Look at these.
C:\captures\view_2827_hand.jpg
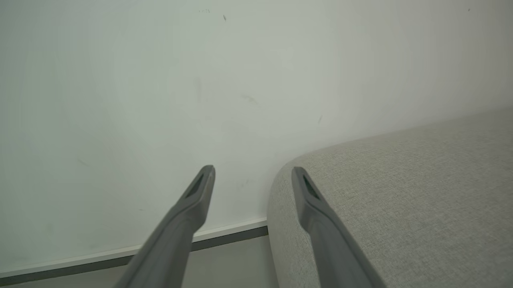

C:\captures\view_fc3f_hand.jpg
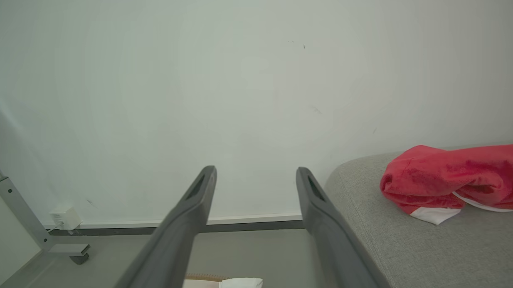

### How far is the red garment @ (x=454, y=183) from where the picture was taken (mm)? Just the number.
211

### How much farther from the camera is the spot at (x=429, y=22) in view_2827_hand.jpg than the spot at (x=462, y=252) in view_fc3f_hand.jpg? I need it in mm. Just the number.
191

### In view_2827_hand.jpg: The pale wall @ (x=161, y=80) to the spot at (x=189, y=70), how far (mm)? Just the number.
62

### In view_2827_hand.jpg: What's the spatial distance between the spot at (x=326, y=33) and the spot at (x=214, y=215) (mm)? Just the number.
532

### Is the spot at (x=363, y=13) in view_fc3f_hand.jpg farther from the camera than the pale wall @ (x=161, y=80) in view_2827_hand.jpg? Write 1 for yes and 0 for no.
1

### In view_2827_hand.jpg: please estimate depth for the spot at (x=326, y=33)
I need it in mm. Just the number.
392

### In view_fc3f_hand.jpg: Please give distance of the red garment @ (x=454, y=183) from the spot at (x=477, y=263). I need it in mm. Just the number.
87

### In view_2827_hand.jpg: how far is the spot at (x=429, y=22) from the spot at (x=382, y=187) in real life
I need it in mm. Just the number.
432

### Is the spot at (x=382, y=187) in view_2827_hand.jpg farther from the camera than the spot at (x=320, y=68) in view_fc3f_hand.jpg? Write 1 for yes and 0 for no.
0

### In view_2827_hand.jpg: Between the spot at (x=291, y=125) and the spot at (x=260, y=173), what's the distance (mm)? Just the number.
150

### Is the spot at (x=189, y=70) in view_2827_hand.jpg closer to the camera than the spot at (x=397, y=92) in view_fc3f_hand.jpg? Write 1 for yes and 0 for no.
1

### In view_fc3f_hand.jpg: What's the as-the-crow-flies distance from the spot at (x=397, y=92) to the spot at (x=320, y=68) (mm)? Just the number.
208

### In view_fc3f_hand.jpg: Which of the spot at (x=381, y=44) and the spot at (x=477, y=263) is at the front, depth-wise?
spot at (x=477, y=263)

